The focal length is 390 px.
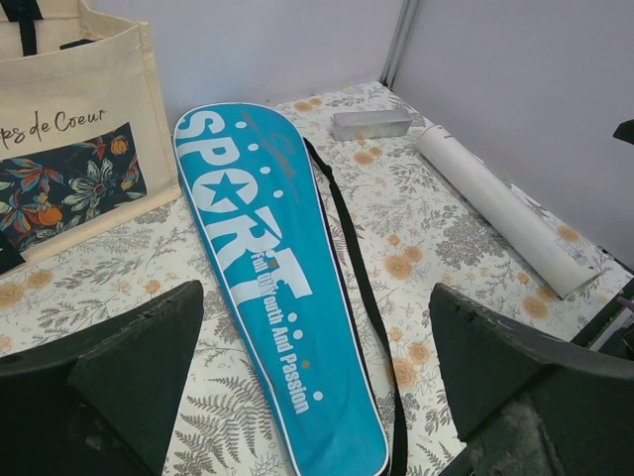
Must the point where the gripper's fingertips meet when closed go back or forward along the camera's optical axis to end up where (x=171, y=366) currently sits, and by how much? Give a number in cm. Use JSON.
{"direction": "back", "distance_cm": 3.1}

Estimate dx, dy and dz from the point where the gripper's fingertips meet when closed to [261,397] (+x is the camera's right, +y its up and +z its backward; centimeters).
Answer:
(-6.5, -16.2, -30.0)

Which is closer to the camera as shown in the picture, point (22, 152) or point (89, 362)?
point (89, 362)

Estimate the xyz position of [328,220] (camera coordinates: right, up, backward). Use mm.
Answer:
(17, 35, -648)

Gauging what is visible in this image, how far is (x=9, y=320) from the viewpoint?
0.460 metres

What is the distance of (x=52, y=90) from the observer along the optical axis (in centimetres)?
40.0

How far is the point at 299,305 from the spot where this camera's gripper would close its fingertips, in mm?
350

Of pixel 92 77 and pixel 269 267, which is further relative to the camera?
pixel 269 267

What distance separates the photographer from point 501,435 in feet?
0.291

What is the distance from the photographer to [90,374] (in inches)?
3.04

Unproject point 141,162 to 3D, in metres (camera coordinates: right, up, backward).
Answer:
(-0.250, 0.112, -0.541)

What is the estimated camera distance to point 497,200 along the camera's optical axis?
2.192ft

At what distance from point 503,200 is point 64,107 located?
0.650 m

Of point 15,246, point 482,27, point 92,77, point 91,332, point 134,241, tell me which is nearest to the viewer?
point 91,332

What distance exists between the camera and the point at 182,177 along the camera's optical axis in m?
0.632

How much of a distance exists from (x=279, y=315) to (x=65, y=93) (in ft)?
1.129

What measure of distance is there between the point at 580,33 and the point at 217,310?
75.4 centimetres

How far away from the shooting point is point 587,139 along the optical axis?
2.329 ft

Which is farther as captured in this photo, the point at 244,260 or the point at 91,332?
the point at 244,260

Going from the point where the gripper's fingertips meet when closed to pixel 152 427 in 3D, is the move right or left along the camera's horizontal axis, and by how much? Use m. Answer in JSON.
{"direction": "left", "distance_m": 0.044}

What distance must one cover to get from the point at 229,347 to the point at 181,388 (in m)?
0.368

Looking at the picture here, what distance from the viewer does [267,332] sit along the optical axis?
473mm

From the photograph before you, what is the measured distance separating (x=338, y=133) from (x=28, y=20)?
0.508 meters

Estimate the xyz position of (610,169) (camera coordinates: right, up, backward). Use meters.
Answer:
(0.536, 0.133, -0.700)

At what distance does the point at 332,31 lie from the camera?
0.821m

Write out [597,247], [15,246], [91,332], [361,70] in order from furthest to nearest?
[361,70] > [597,247] > [15,246] > [91,332]

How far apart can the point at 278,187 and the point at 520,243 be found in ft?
1.348
